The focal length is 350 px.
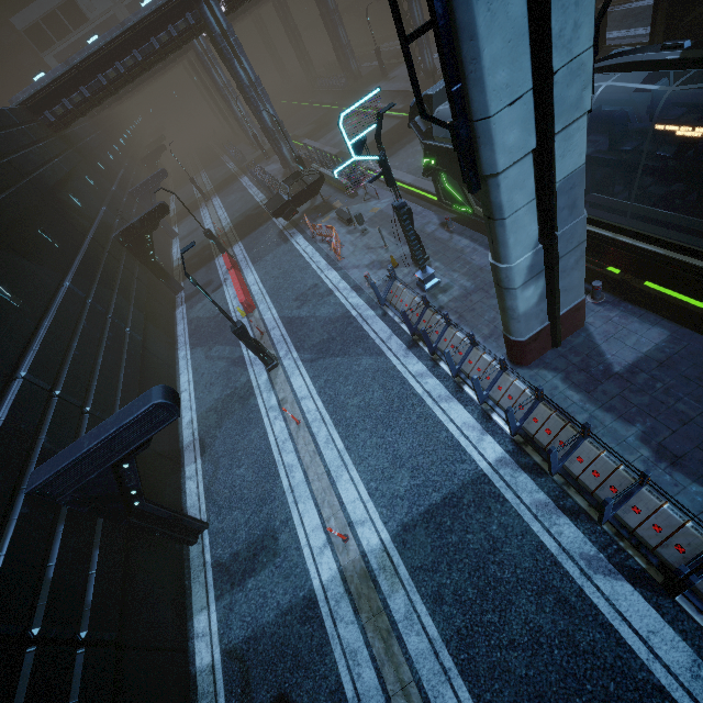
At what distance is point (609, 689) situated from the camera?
571 cm

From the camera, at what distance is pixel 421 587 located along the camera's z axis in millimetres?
7672

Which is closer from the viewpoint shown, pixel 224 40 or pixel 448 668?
pixel 448 668

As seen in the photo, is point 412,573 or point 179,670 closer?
point 412,573

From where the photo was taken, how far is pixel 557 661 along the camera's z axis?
6137 mm

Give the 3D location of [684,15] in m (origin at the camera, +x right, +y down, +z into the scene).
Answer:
(12.79, -12.87, 13.48)

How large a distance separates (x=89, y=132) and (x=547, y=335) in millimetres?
40095

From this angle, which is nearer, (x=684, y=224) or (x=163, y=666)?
(x=684, y=224)

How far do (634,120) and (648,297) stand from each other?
493 cm

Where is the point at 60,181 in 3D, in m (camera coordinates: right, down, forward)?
(-16.30, -9.52, 19.72)

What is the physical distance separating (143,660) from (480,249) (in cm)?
1561

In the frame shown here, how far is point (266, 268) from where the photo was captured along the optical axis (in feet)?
67.9

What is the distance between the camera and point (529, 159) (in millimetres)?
6082

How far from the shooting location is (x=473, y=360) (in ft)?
32.7

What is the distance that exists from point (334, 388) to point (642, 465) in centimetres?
846

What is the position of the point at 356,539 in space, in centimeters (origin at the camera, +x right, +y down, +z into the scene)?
(13, 477, 891)

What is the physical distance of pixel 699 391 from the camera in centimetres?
770

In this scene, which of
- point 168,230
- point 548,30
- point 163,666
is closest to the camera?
point 548,30

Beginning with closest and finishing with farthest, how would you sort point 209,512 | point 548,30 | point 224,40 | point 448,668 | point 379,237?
point 548,30
point 448,668
point 209,512
point 379,237
point 224,40

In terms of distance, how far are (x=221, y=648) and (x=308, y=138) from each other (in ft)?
141

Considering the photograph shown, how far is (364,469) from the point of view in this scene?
9.99 meters

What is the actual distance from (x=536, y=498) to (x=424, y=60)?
112 ft

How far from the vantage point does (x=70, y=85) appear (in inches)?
846
